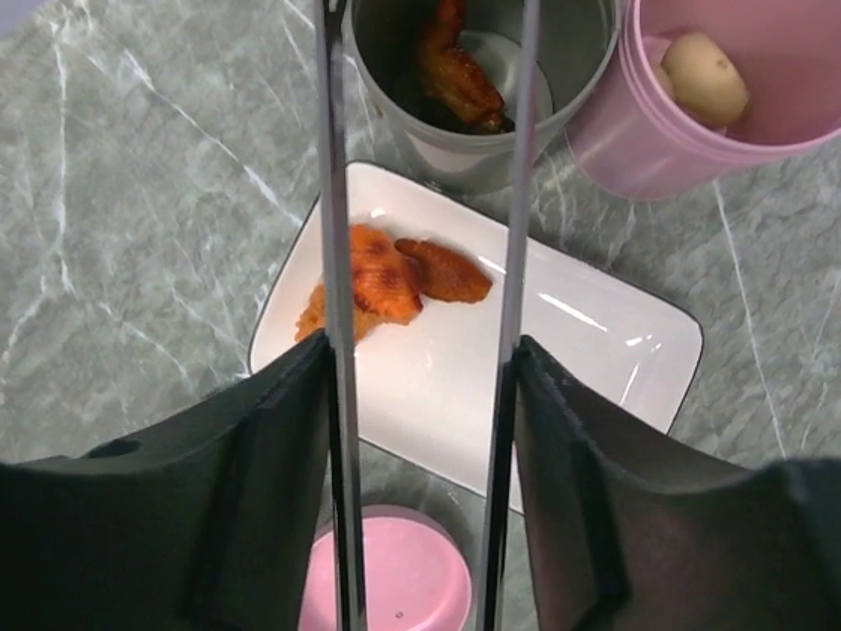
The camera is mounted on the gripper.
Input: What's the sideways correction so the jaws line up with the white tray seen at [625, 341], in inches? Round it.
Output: right: 5 in
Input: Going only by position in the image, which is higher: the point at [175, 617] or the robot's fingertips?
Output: the robot's fingertips
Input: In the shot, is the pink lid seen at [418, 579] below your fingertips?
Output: yep
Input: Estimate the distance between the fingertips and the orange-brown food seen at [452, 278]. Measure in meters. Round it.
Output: 0.21 m
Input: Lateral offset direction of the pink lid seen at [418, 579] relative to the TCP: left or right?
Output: left
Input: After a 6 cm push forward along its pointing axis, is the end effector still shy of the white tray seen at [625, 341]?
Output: yep
